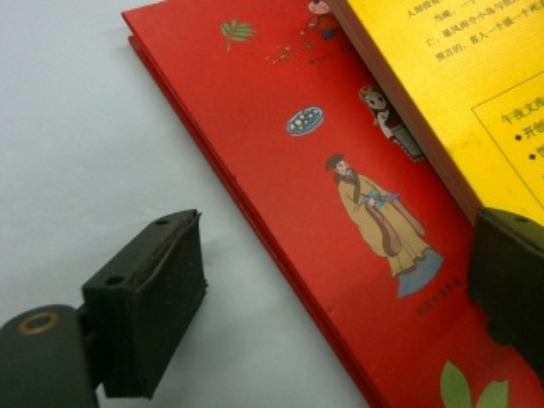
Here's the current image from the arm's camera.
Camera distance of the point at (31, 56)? 13.8 cm
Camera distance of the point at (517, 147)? 10.2 cm
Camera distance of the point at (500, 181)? 9.8 cm
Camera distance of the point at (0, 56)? 13.6 cm
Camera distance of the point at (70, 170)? 11.9 cm
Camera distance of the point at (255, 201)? 10.6 cm
